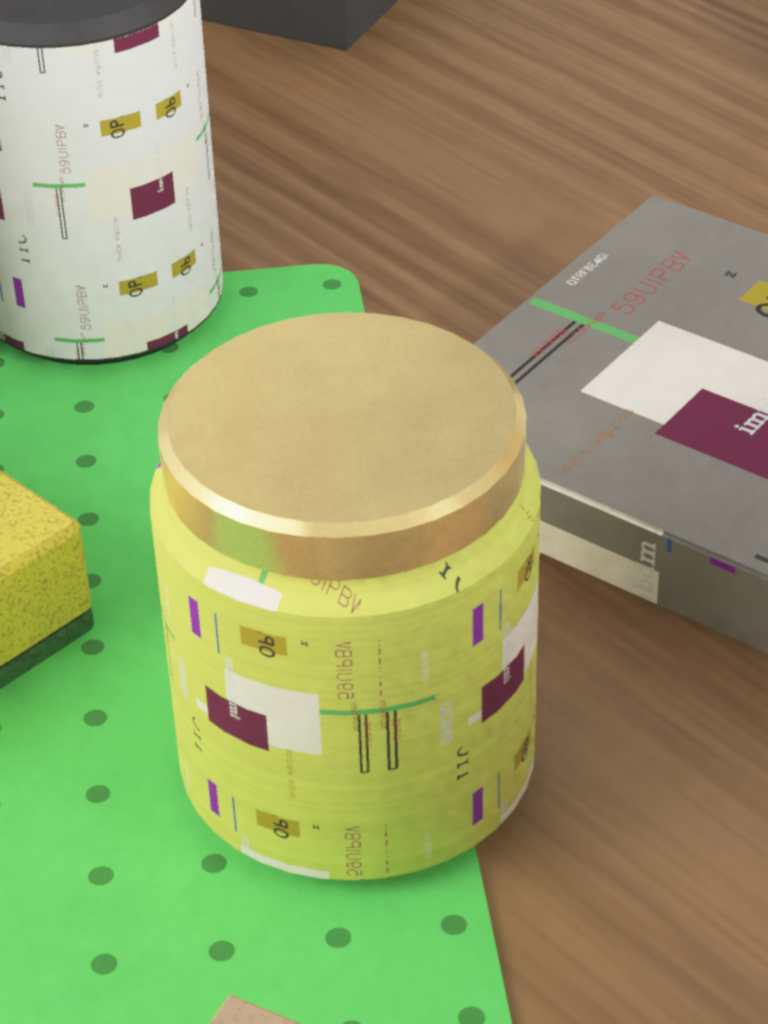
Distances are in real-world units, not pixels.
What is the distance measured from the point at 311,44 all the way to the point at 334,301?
0.17 m

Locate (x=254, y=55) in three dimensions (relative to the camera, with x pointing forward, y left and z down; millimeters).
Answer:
(817, 46, -163)

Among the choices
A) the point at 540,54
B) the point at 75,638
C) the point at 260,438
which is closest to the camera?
the point at 260,438

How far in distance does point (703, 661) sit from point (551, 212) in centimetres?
21.2

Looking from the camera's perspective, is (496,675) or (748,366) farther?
(748,366)

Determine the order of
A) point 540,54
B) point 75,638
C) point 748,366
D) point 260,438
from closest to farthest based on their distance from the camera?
1. point 260,438
2. point 75,638
3. point 748,366
4. point 540,54

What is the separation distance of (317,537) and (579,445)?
16.3cm

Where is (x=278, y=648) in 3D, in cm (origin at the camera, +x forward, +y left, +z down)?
(46.3, 2.1, 2.8)

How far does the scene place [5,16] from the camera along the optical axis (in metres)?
0.60

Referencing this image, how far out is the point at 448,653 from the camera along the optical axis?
0.47 meters

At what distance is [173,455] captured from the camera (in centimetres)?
46.5

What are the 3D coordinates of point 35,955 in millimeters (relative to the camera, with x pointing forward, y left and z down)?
(498, 76, 97)

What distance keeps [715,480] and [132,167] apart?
182 millimetres

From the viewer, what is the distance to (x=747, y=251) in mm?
664

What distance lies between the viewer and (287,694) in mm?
471

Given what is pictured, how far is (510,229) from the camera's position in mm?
723

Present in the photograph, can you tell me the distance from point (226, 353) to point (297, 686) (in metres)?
0.07

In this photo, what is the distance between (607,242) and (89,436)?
0.16 metres

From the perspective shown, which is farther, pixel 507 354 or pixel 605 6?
pixel 605 6

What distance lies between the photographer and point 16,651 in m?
0.56

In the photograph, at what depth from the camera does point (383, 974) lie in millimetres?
492

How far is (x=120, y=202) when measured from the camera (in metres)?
0.63
